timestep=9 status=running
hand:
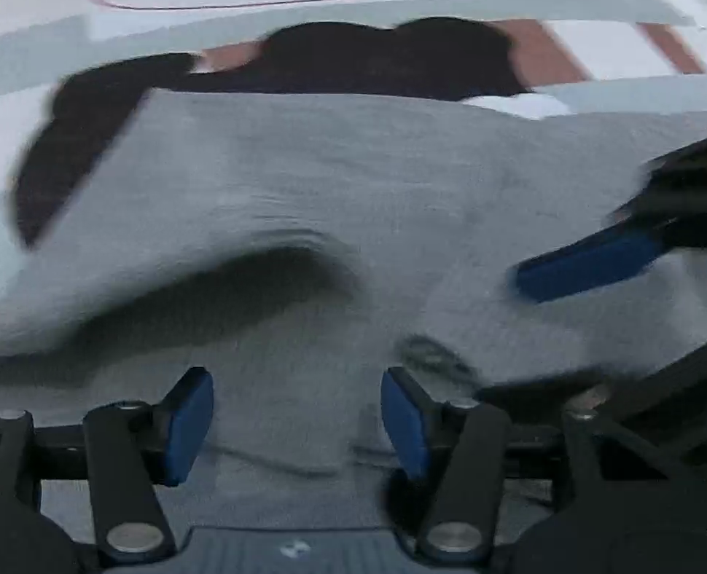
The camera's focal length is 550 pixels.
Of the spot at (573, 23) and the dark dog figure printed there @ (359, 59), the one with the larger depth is the spot at (573, 23).
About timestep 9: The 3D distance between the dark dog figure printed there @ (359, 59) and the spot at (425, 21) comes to 7.5 centimeters.
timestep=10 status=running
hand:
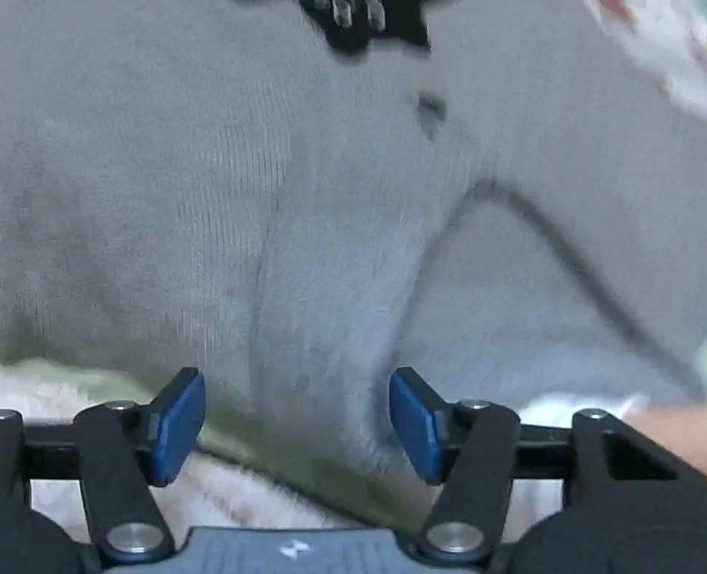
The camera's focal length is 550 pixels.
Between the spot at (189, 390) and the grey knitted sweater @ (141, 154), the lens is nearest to the spot at (189, 390).
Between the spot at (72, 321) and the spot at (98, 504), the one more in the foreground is the spot at (98, 504).
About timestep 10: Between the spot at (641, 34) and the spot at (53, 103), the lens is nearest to the spot at (53, 103).
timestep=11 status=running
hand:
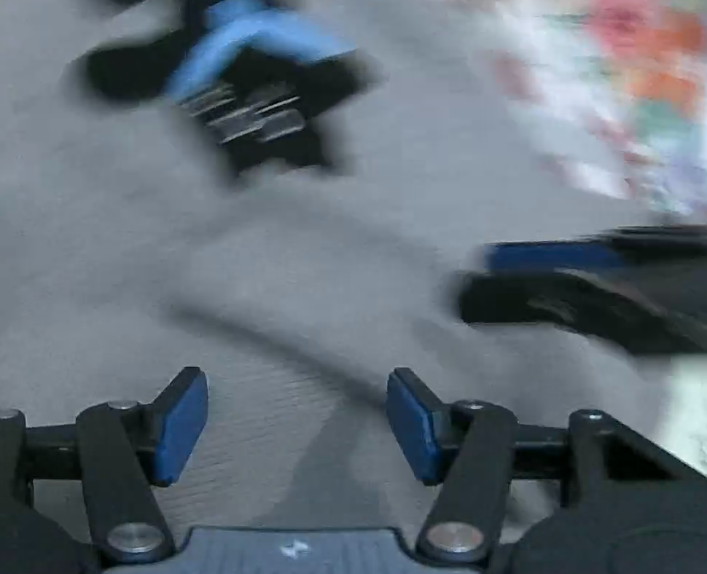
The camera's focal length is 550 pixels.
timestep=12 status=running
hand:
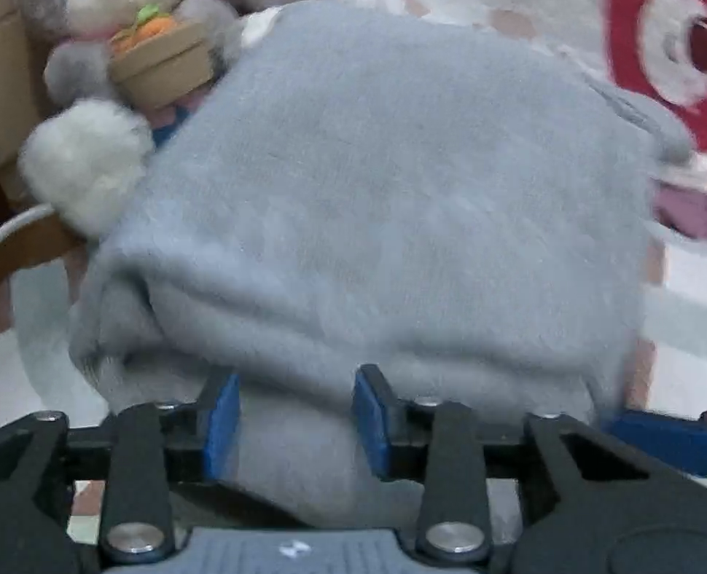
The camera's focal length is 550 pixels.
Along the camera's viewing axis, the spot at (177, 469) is 9.0 centimeters out.
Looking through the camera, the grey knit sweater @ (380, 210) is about 17.9 centimeters away.
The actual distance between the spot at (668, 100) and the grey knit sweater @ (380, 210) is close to 41.7 centimeters.
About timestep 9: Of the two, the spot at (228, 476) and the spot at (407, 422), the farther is the spot at (228, 476).
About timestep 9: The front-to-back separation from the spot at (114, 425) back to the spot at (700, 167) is 6.5 centimeters.
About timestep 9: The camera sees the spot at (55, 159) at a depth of 23.0 centimeters.
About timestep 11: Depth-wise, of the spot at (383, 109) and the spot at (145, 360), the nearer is the spot at (145, 360).
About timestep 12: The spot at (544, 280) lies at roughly 17.8 centimeters from the camera.
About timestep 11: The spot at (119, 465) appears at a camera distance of 7.5 centimeters.
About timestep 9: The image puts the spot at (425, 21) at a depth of 33.6 centimeters.
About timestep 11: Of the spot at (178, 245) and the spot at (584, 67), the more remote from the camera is the spot at (584, 67).
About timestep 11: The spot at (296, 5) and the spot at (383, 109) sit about 10.1 centimeters from each other.
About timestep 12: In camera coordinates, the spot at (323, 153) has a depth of 18.6 centimeters.
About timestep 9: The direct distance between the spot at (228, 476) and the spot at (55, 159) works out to 17.2 centimeters.
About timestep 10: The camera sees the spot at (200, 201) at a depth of 25.1 centimeters.
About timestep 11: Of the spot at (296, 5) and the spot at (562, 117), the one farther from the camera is the spot at (562, 117).
